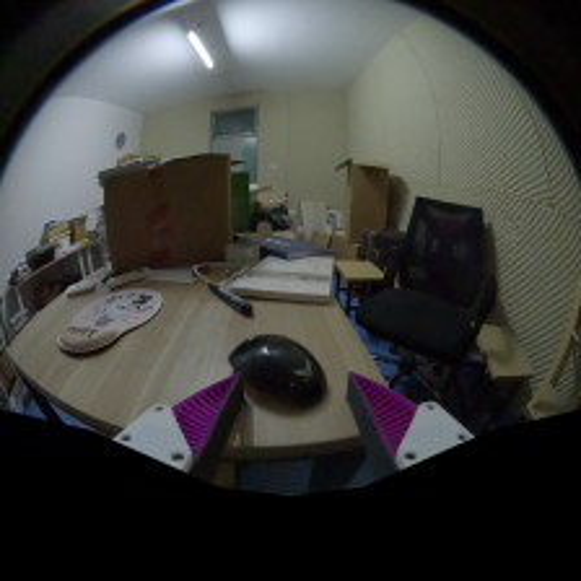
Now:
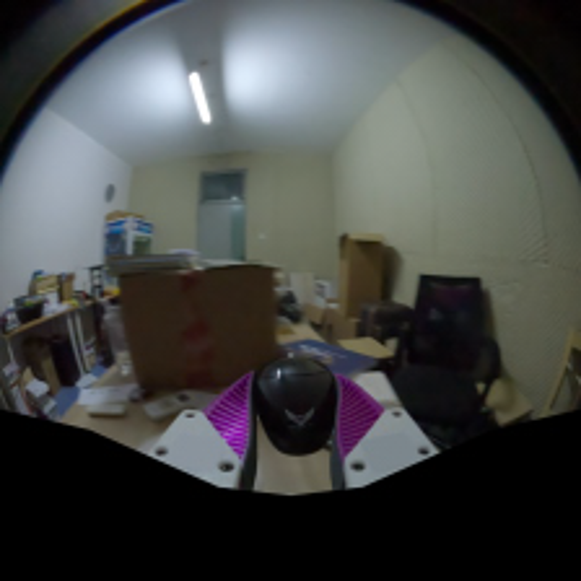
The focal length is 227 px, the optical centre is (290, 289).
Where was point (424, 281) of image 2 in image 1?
[419, 203]
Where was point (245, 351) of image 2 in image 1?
[197, 231]
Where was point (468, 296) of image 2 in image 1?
[467, 225]
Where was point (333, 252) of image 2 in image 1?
[346, 184]
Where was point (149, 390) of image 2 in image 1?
[117, 271]
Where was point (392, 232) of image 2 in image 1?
[400, 162]
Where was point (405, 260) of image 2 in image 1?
[411, 190]
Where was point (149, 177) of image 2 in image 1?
[160, 122]
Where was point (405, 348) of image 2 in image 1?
[398, 271]
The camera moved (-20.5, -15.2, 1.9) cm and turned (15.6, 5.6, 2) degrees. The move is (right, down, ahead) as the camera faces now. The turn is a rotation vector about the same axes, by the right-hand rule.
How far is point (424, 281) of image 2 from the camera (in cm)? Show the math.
In image 1: (419, 203)
Lens distortion: too large to triangulate
Depth by eye ~ 126.9 cm
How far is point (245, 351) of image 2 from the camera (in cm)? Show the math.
In image 1: (197, 231)
Lens distortion: too large to triangulate
Depth by eye ~ 56.4 cm
